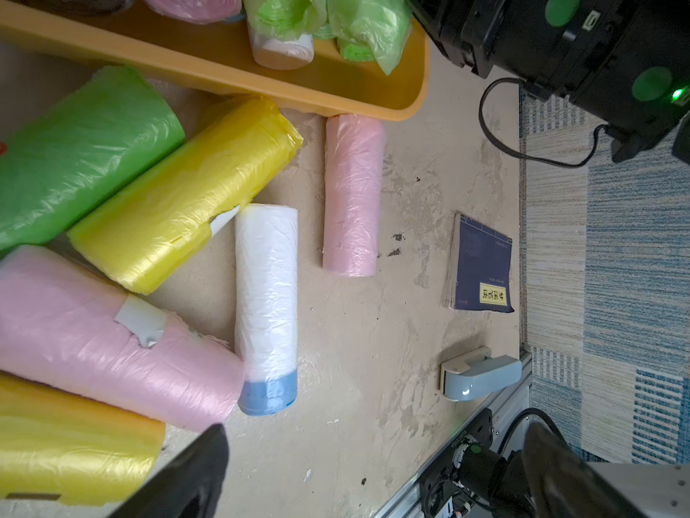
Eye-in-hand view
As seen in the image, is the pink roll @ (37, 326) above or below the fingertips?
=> Above.
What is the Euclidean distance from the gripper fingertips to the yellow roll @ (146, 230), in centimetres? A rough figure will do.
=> Around 16 cm.
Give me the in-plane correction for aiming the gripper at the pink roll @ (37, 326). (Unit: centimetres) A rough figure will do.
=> Left by 15 cm; up by 1 cm.
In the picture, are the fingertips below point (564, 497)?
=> No.
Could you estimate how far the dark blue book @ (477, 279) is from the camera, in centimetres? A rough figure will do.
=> Around 47 cm.
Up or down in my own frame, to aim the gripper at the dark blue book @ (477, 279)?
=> Down.
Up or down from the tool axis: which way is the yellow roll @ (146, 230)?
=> Up.
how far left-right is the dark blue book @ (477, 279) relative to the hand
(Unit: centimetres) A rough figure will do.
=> Right by 15 cm.
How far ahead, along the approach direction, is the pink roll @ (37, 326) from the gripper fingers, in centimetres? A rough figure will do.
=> Around 4 cm.
